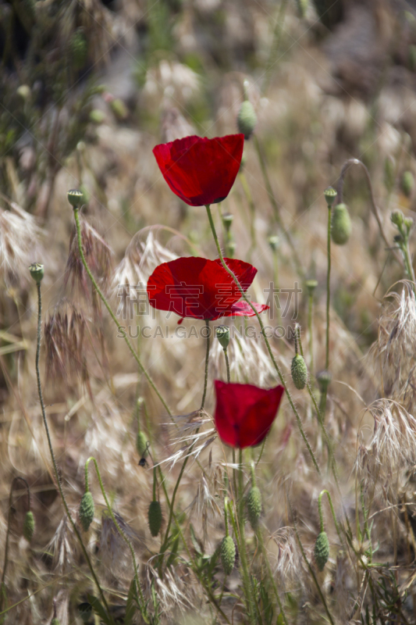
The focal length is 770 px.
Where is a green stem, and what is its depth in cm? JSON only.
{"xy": [264, 336], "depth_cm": 35.6}
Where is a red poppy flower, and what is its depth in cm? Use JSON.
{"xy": [202, 287], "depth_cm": 37.4}
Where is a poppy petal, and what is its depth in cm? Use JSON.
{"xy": [200, 166], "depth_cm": 36.6}
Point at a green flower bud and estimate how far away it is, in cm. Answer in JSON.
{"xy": [228, 555], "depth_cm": 36.9}
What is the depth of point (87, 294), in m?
0.419
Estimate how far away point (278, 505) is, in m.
0.431
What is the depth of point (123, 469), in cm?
47.1
